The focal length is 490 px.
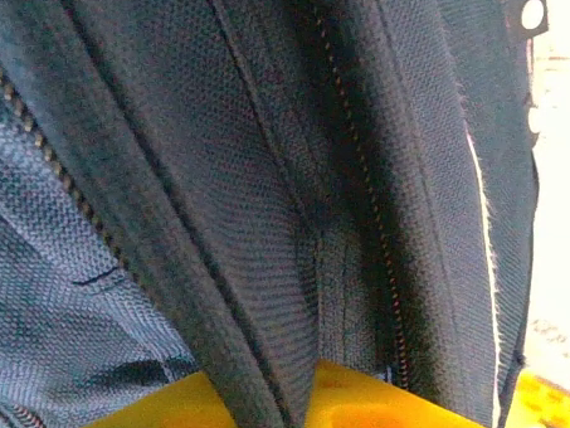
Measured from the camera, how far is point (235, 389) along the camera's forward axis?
2.47 inches

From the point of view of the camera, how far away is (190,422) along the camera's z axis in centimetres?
7.0

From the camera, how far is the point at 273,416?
0.064 meters

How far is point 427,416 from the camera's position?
0.069 meters

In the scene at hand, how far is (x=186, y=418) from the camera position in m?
0.070

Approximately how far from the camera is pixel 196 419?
70 millimetres

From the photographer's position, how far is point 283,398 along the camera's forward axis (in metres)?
0.068
